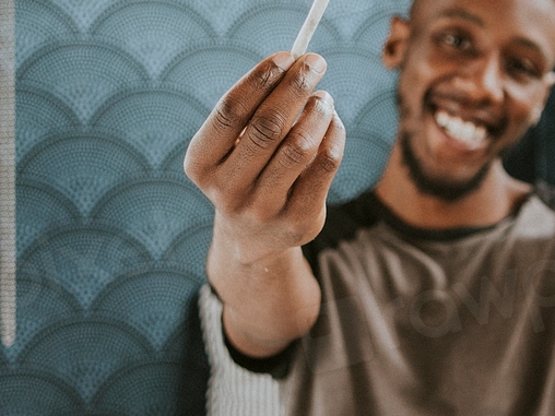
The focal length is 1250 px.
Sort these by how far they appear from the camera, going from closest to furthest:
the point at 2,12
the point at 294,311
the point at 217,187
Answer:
the point at 217,187 → the point at 294,311 → the point at 2,12

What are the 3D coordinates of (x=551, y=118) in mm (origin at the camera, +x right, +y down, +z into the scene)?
(538, -178, 2426)

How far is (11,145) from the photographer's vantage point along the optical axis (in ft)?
6.64

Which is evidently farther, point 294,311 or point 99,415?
point 99,415

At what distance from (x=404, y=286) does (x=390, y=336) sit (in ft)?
0.36

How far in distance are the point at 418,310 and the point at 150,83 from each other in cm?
64

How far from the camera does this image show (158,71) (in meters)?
2.14

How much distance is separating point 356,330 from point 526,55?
1.54 ft

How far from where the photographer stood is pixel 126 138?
6.92 ft

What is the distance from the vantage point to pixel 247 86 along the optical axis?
3.68 feet

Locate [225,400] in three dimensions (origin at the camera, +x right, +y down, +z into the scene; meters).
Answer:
(-0.09, 0.32, 2.07)

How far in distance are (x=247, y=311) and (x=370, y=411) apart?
0.26 m

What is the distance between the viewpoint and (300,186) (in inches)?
47.1

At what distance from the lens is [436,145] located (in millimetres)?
1799

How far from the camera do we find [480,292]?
177cm

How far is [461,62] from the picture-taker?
1.78 m

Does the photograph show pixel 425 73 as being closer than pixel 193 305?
Yes

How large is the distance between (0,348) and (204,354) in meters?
0.34

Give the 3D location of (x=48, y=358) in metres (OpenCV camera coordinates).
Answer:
(-0.37, 0.24, 2.06)

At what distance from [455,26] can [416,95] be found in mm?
114

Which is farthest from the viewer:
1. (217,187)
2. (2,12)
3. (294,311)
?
(2,12)

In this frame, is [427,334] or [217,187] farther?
[427,334]

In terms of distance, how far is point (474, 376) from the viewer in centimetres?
170
